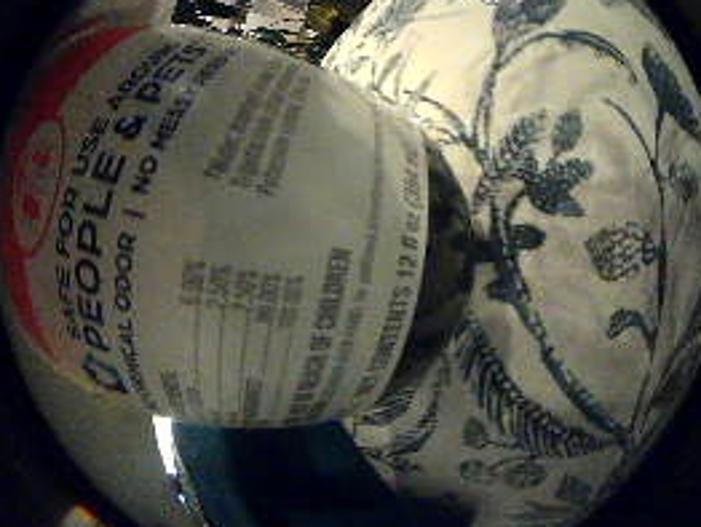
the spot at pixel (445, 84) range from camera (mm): 63
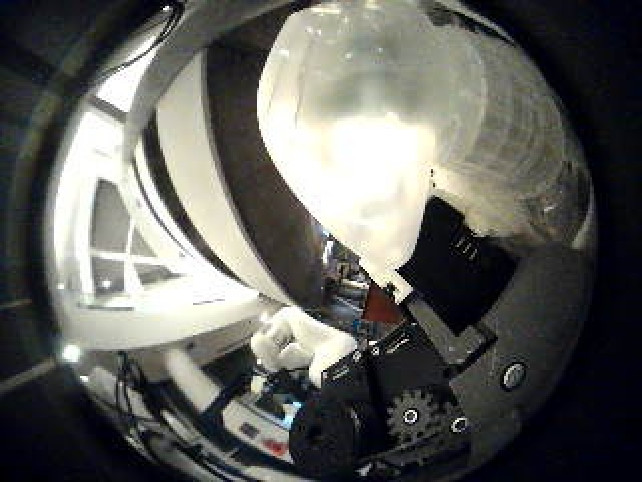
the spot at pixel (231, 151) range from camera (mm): 1205
